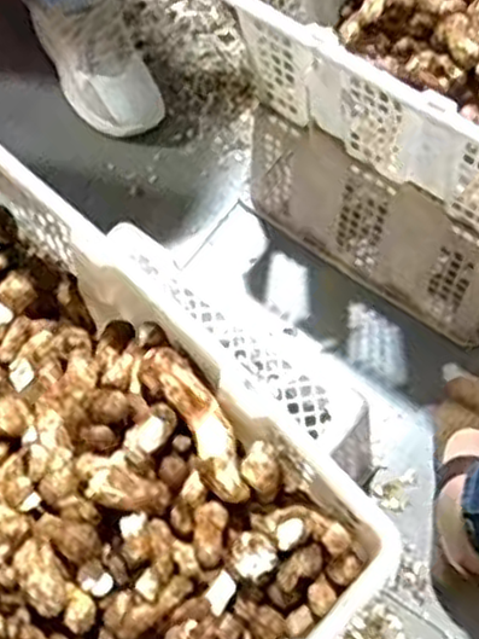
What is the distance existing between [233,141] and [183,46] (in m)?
0.175

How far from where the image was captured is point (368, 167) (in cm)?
88.0

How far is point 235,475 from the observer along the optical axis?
1.952 feet

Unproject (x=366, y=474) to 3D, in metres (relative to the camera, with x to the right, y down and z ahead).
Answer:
(0.136, 0.165, 0.898)

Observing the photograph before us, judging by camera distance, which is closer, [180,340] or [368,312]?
[180,340]

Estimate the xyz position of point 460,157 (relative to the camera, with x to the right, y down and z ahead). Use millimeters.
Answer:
(205, -150, 773)

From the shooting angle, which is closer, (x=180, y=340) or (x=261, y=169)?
(x=180, y=340)

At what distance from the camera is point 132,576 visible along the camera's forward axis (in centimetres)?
61.1

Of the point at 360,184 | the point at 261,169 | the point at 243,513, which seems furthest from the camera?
the point at 261,169

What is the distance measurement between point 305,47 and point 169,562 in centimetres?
44.6

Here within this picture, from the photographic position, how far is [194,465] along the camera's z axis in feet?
2.034

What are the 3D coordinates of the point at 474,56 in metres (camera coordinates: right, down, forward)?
(0.249, -0.277, 0.880)

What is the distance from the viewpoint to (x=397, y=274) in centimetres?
98.5

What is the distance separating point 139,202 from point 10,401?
0.467 metres

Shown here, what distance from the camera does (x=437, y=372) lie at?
94.7 cm

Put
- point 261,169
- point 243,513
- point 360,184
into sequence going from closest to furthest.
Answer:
point 243,513 → point 360,184 → point 261,169

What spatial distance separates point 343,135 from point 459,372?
0.290 metres

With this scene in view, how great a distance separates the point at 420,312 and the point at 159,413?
458 millimetres

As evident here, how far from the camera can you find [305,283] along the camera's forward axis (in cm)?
102.0

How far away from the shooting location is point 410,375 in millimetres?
943

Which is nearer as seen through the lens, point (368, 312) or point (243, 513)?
point (243, 513)

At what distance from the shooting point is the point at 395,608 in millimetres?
842

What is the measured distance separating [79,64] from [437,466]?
0.662 meters
